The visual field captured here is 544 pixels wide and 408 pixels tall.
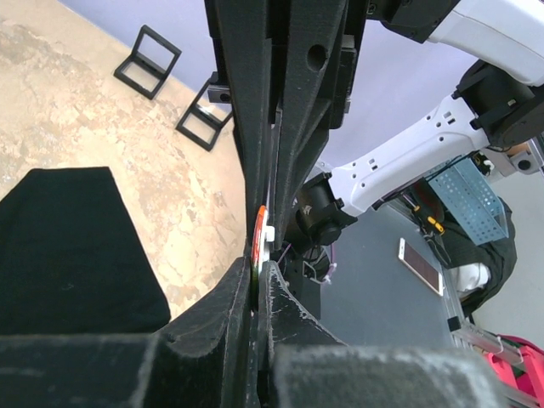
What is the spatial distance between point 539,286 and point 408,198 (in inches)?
69.08

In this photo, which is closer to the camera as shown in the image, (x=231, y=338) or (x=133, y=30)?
(x=231, y=338)

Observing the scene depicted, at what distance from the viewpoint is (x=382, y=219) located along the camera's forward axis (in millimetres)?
881

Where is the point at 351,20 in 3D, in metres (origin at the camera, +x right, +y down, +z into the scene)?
(0.038, -0.087, 0.173)

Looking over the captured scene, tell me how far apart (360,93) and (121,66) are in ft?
1.470

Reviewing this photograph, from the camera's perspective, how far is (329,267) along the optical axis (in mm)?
650

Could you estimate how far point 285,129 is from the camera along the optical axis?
151 mm

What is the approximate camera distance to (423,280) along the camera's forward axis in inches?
33.17

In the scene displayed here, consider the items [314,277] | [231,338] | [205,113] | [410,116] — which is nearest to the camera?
[231,338]

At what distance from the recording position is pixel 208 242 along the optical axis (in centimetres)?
53.0

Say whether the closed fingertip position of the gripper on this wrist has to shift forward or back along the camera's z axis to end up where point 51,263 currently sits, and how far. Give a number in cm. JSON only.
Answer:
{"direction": "forward", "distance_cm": 23.3}

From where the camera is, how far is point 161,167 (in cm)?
55.5

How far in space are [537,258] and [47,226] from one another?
268.8 cm

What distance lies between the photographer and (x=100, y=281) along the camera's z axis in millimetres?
402

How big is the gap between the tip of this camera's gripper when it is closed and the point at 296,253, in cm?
45.3

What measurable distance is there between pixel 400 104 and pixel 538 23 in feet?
1.468

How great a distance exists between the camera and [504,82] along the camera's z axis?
397 mm

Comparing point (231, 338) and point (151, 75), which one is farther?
point (151, 75)

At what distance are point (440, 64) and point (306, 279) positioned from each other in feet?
1.535

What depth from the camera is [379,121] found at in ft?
2.552

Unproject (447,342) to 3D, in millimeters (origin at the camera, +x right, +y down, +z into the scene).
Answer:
(372, 295, 766)

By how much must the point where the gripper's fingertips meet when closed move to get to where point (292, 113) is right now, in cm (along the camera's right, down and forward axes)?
(1.4, -6.2, 0.1)

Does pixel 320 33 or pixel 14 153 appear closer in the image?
pixel 320 33

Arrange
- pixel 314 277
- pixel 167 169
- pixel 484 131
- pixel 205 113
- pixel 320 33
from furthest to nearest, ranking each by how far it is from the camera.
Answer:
pixel 205 113, pixel 314 277, pixel 167 169, pixel 484 131, pixel 320 33

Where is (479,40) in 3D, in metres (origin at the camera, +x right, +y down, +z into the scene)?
(0.175, -0.138, 0.305)

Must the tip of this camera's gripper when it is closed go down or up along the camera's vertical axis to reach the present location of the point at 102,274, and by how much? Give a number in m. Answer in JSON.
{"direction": "down", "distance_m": 0.053}

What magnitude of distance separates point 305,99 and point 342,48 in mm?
43
